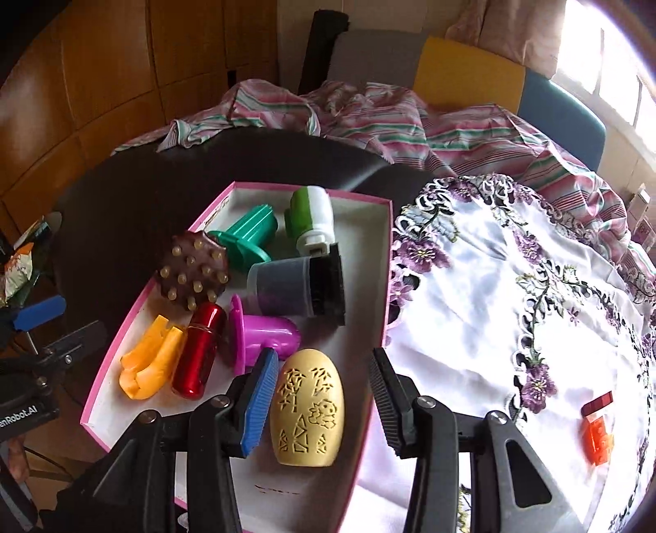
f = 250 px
Q1. Work out how far point <433, 474> is from the pink-rimmed box at <135, 304>. Answer in cm. Just the number.
A1. 21.5

Q2. Work out how far point <260, 112> is from the embroidered cloth at <472, 295>. Answer in cm. Just the number.
A2. 60.4

Q3. Work out how far point <310, 160> is from point <123, 278>. Answer in cm. Just the number.
A3. 33.0

Q4. Work out how far point <381, 231> is from point <442, 250>. Answer in cm. Just the number.
A4. 7.3

Q5. How far from the camera would you say the embroidered cloth at <472, 295> is in cm? Just the number.
A5. 21.9

Q6. Quick one: depth of the pink-rimmed box at <135, 304> in cm? Just the number.
A6. 16.2

Q7. Estimate how far from the lens point <381, 231> is. Answer in cm. Just the number.
A7. 24.5

Q8. Identify the one closer to the camera: point <442, 250> or point <310, 160>.
A8. point <442, 250>

